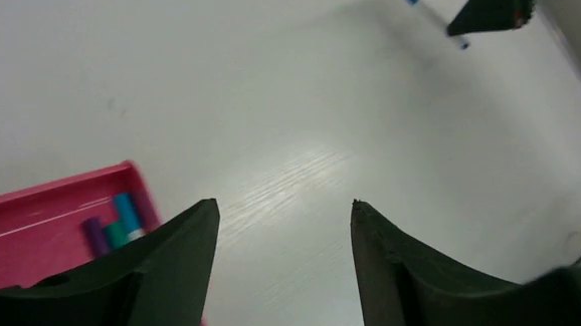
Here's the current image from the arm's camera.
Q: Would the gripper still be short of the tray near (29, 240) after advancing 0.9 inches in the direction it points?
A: yes
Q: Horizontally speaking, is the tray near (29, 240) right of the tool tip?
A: no
